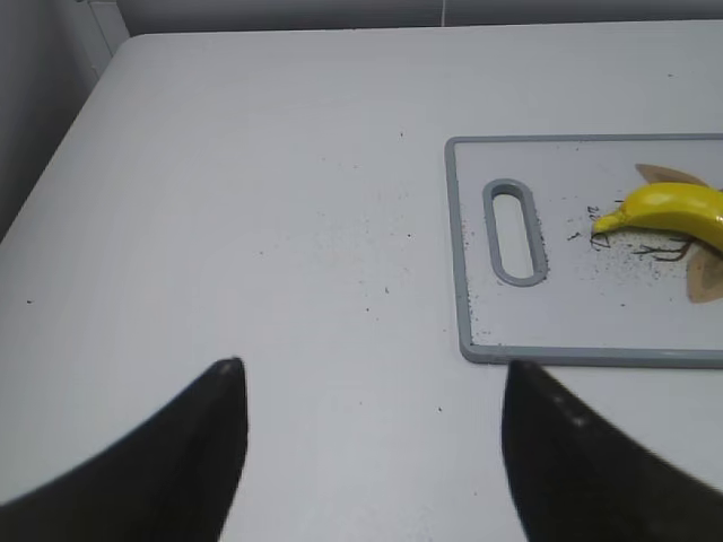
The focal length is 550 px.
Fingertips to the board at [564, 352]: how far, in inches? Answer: Approx. 10.9 inches
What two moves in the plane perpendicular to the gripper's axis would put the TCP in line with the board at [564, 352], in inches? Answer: 5.0 inches right; 4.5 inches down
